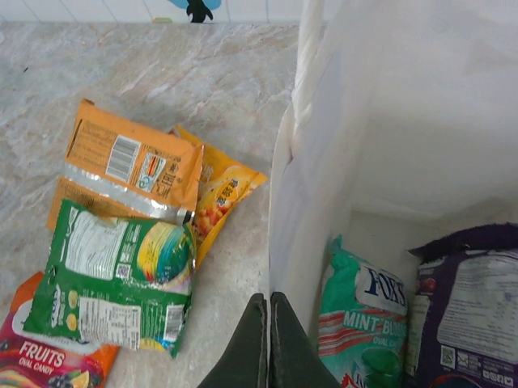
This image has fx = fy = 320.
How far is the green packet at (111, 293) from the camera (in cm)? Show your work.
Physical size ≈ 11.9 cm
Opposite edges: (101, 342), (127, 219)
Apparent size = √((127 − 101)² + (342 − 219)²) = 126 px
Depth = focal length × physical size / apparent size = 320 × 11.9 / 126 = 30.2 cm
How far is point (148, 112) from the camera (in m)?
0.424
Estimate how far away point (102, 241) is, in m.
0.301
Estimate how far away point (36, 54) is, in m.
0.503
